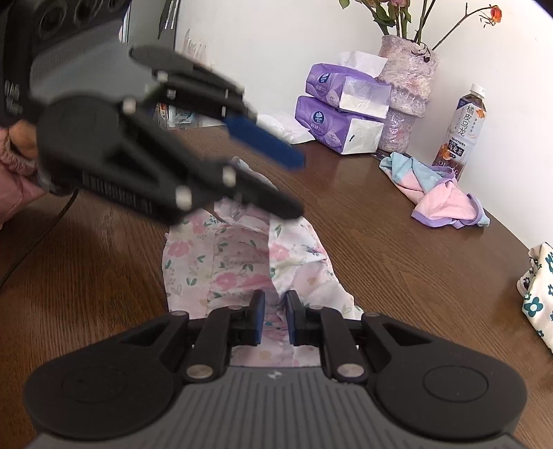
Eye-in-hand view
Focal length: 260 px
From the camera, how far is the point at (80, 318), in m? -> Roughly 0.137 m.
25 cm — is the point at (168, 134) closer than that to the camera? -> yes
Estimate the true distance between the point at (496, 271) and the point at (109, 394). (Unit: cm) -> Close to 38.5 cm.
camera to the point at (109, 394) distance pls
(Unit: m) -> 0.039 m or so.
